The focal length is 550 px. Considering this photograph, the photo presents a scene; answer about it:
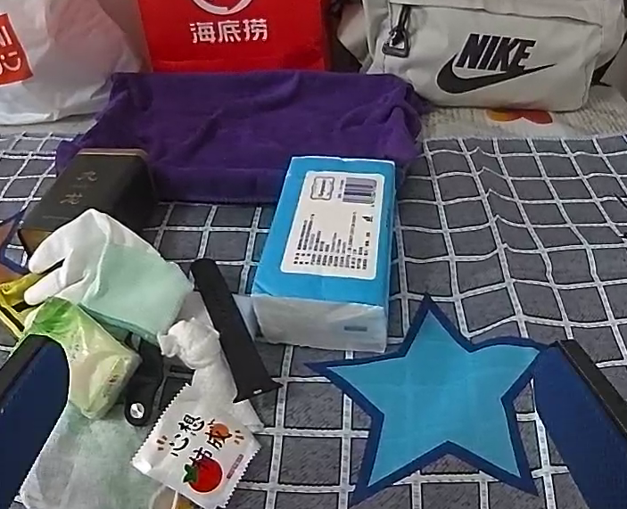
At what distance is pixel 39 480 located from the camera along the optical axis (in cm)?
30.8

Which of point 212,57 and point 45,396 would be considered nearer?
point 45,396

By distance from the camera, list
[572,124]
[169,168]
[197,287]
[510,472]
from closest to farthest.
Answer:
[510,472] → [197,287] → [169,168] → [572,124]

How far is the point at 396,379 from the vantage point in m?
0.364

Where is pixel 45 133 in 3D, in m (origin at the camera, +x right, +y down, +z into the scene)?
(-0.341, -0.146, 0.627)

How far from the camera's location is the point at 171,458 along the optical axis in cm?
30.8

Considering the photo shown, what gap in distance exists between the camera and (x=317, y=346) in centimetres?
39.0

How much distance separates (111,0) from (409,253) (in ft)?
1.902

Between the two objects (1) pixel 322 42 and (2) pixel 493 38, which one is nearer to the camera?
(2) pixel 493 38

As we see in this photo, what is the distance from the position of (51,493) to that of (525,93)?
621 millimetres

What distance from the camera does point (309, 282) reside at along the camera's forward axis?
362 mm

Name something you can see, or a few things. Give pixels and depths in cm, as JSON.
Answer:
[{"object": "bench", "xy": [559, 219], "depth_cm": 47.6}]

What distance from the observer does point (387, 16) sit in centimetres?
59.9

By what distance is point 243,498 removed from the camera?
1.019ft

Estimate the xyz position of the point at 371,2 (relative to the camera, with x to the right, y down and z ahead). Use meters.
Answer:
(0.069, -0.293, 0.592)

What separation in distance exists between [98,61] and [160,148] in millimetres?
157

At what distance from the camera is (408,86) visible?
0.580 meters

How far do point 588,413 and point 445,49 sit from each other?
0.570 m
